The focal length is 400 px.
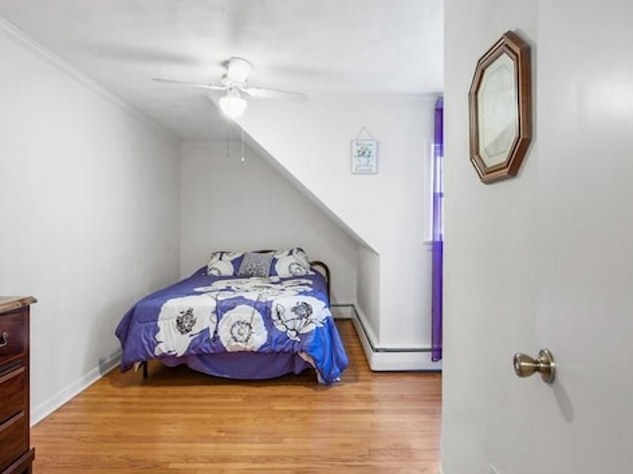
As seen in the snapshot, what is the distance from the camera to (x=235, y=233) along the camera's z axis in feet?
16.9

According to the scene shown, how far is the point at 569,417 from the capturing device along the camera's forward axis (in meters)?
0.69

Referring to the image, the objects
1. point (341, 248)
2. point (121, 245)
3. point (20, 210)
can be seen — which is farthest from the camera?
point (341, 248)

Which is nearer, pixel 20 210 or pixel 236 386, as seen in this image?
pixel 20 210

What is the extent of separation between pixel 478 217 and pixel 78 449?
231 centimetres

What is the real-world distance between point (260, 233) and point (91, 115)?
2531 millimetres

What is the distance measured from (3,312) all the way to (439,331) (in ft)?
8.90

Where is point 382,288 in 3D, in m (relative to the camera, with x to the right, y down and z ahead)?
(0.54, 0.42, 3.25)

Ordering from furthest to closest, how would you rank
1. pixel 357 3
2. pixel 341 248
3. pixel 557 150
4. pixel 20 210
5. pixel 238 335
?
1. pixel 341 248
2. pixel 238 335
3. pixel 20 210
4. pixel 357 3
5. pixel 557 150

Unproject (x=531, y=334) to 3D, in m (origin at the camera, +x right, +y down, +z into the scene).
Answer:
(0.59, 0.26, 1.09)

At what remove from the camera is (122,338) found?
10.1 feet

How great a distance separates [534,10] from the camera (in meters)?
1.04

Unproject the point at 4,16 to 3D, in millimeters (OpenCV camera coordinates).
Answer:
(-1626, -1151, 2037)

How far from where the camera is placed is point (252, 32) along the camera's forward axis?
2.18 m

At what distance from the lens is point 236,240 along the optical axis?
5.14 metres

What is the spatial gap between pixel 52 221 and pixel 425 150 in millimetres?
2759

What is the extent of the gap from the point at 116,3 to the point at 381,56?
1498 mm

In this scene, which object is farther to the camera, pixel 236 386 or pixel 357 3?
pixel 236 386

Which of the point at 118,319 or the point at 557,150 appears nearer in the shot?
the point at 557,150

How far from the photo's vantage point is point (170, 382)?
3.03 metres

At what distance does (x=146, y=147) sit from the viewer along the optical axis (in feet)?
13.1

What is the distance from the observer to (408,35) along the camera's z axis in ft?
7.22

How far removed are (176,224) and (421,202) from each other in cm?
314
